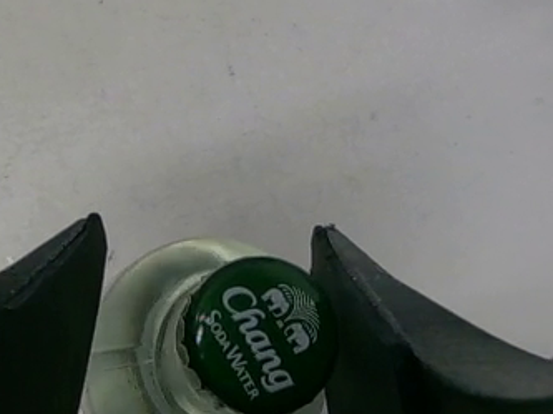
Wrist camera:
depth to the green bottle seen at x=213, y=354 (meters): 0.113
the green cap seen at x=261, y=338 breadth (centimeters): 2.7
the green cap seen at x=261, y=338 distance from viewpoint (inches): 4.4
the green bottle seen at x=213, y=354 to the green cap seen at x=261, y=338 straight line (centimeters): 0.9
